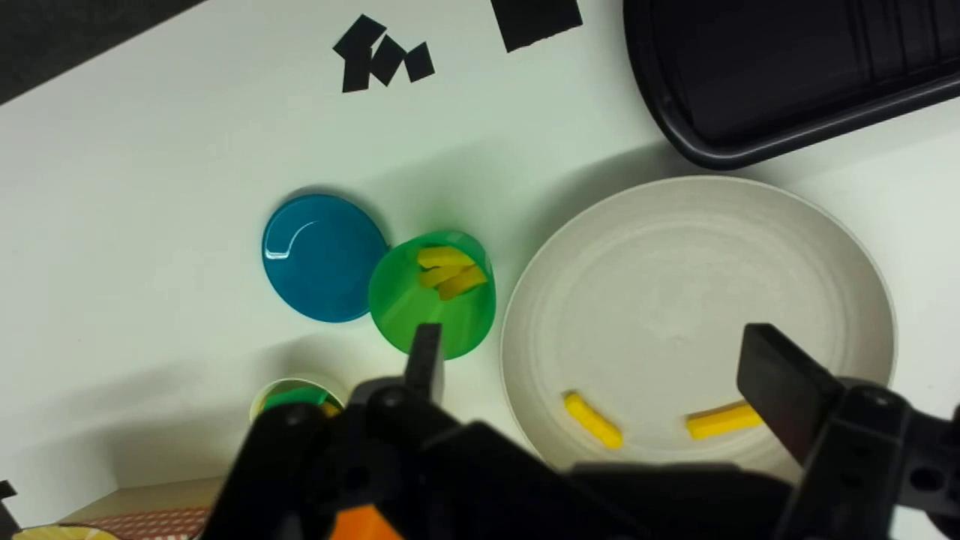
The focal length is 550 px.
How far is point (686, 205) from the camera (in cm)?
35.5
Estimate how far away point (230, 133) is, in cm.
39.2
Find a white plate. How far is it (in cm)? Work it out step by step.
Position in the image: (676, 255)
Endpoints: (506, 313), (895, 337)
Apparent size = √((895 − 506)² + (337 − 313)²) = 390 px
Physical size ≈ 24.6 cm
Distance = focal length × physical size / apparent size = 550 × 24.6 / 390 = 34.7 cm
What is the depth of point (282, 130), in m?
0.387
